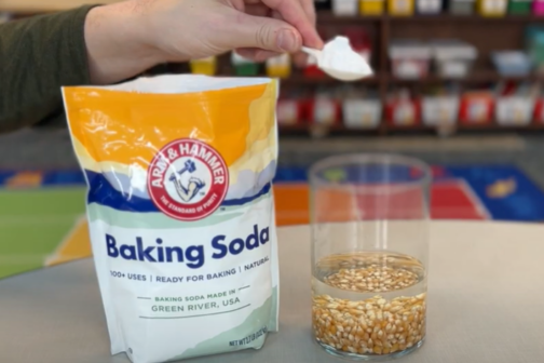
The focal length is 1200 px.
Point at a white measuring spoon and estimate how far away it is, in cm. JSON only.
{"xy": [340, 61], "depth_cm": 92.5}
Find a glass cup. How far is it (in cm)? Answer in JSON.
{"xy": [369, 254], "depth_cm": 92.7}
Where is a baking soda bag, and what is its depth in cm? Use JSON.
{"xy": [181, 211], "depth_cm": 86.3}
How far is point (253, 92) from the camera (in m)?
0.874
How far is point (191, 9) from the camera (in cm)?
93.3
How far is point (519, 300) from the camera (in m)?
0.943
